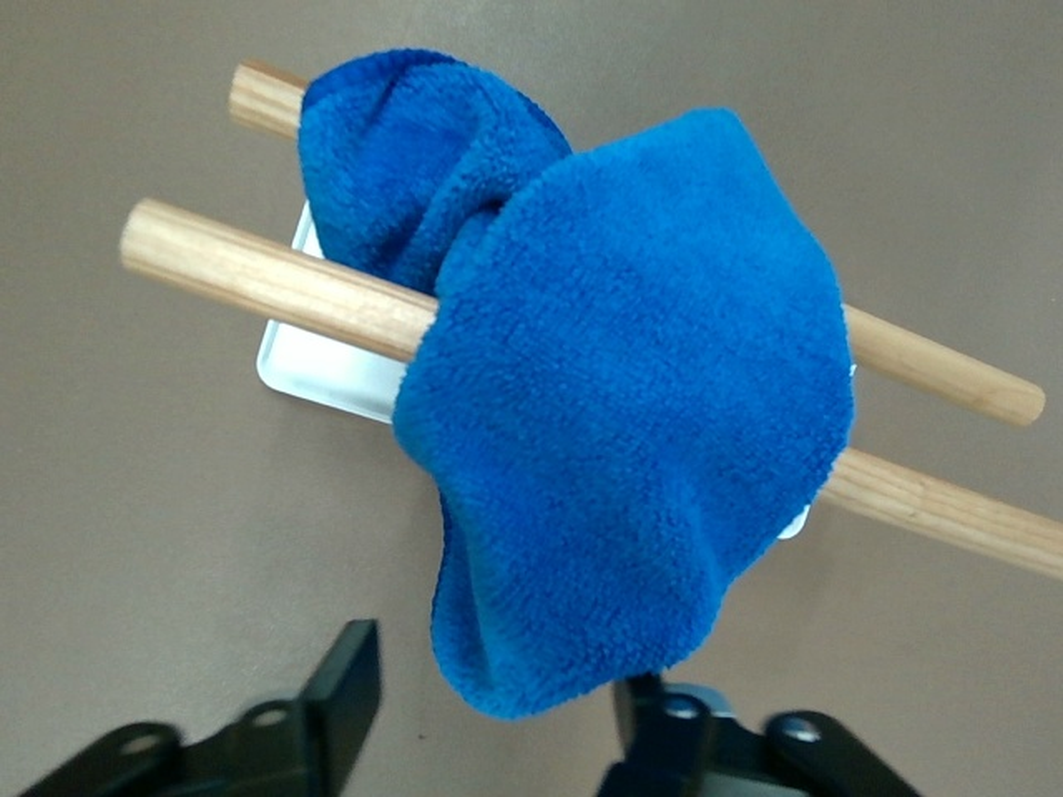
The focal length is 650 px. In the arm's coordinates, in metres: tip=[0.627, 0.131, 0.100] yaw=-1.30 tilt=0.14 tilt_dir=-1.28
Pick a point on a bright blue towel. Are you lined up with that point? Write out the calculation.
Bright blue towel: pixel (625, 399)
Spot straight below the gripper: (477, 533)
Error right in the picture ≈ 0.023 m
Error up in the picture ≈ 0.066 m
Picture right, in the arm's axes = (cos(yaw), sin(yaw)) = (cos(-1.30), sin(-1.30)) = (0.267, -0.964)
Picture up, in the arm's axes = (-sin(yaw), cos(yaw)) = (0.964, 0.267)
Move = error right × picture right + error up × picture up = 0.023 × (0.267, -0.964) + 0.066 × (0.964, 0.267) = (0.070, -0.005) m
Target = tip + move = (0.627, 0.131) + (0.070, -0.005) = (0.697, 0.126) m
Distance to move = √(0.070² + (-0.005)²) = 0.070 m
Lined up (within 0.02 m)? 0.070 ≥ 0.02, so no
